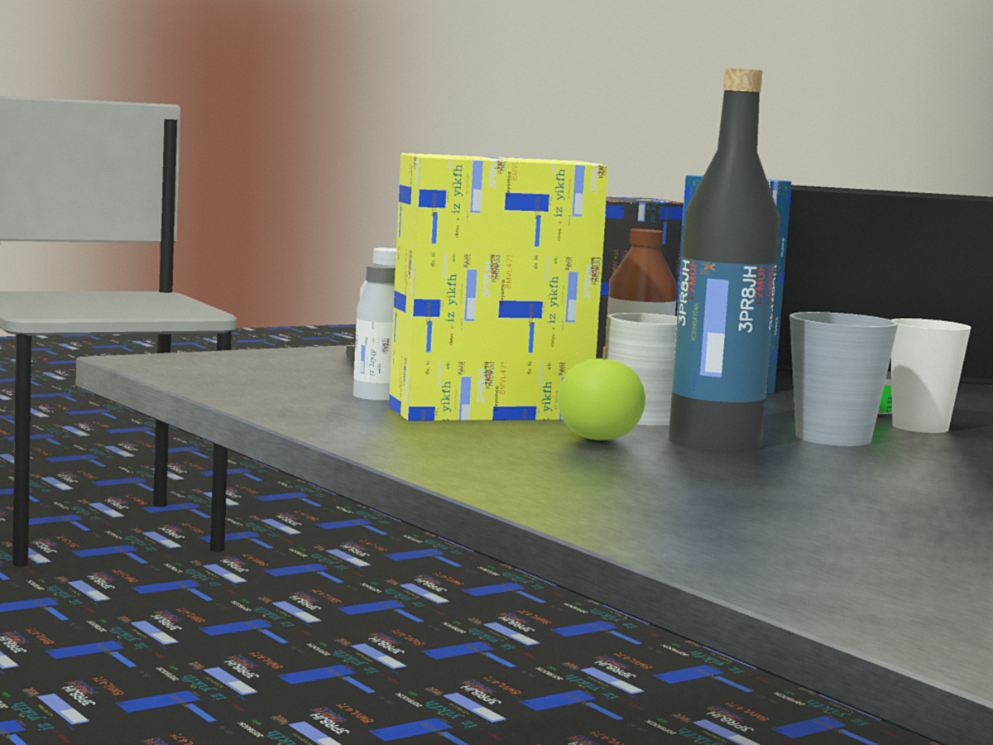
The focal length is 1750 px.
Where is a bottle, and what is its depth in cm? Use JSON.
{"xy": [375, 334], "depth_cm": 152.9}
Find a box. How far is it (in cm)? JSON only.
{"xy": [494, 284], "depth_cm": 145.2}
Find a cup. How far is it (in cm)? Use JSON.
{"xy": [926, 372], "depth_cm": 151.8}
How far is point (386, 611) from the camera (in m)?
3.077
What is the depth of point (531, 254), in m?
1.458
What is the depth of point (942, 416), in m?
1.531
